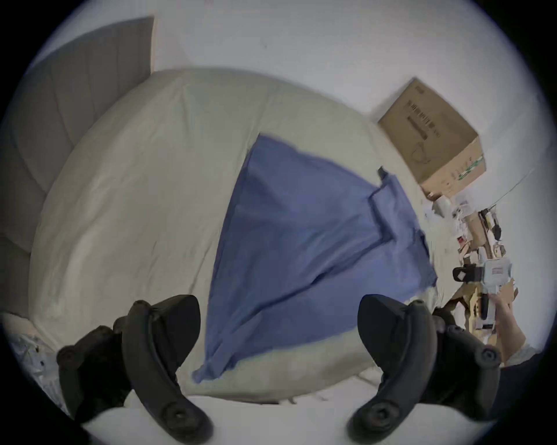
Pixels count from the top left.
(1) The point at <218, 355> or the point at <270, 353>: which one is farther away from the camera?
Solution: the point at <270, 353>
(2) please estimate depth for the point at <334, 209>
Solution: 34.2 centimeters
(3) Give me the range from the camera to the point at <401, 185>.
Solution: 56.2 centimeters
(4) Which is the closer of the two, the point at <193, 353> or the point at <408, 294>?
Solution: the point at <193, 353>
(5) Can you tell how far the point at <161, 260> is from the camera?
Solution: 19.6 centimeters
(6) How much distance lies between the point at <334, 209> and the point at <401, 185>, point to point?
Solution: 47.4 centimeters
